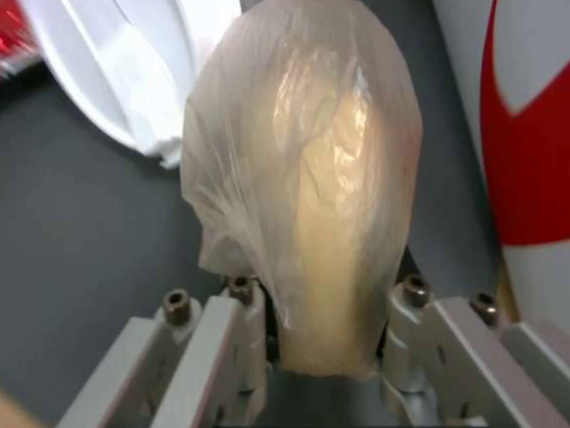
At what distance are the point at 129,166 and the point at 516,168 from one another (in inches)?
6.64

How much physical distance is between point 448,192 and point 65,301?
174mm

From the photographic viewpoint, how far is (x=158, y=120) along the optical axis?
0.120m

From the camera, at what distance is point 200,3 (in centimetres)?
9.9

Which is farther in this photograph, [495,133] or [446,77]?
[446,77]

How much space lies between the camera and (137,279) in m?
0.125

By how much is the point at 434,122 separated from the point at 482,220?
5.3cm

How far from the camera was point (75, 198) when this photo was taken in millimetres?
138

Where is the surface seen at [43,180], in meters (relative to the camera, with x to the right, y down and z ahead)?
(-0.106, -0.011, 0.140)

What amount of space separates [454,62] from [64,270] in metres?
0.213

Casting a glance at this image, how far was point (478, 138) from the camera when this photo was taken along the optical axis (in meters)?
0.163

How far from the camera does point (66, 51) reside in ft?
0.388

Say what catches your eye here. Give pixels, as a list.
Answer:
- clear white-lidded cup (129, 63)
- tan paper ball (309, 184)

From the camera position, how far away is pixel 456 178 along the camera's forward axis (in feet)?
0.559

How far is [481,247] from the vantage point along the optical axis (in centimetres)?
15.2

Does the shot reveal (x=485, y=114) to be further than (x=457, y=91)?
No

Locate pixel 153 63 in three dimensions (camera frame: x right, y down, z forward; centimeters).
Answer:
(-4.6, -3.9, 11.1)

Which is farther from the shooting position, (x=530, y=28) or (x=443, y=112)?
(x=443, y=112)
